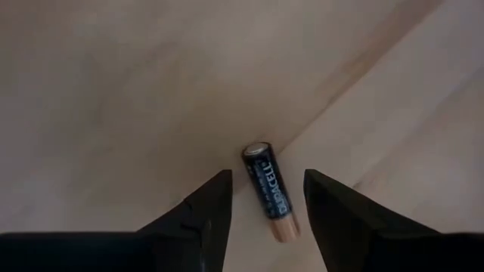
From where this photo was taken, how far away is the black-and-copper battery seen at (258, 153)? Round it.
11 centimeters
